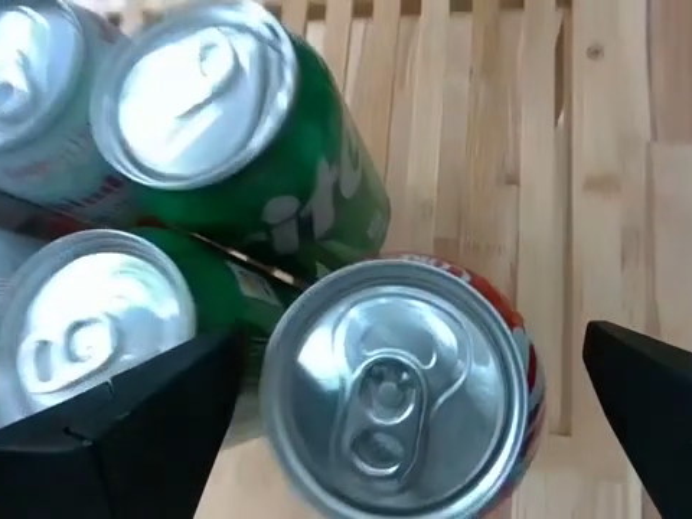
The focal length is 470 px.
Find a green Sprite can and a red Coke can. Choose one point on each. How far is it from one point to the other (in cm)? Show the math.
Green Sprite can: pixel (251, 123), depth ≈ 10.9 cm
Red Coke can: pixel (395, 389), depth ≈ 9.0 cm
Offset across the image ≈ 6.6 cm
Depth offset = 10.9 - 9.0 = 1.9 cm
Total distance = √(offset across the image² + depth offset²) = √(6.6² + 1.9²) = 6.9 cm
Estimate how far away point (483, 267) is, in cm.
21.5
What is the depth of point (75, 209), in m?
0.146
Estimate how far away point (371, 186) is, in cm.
17.0
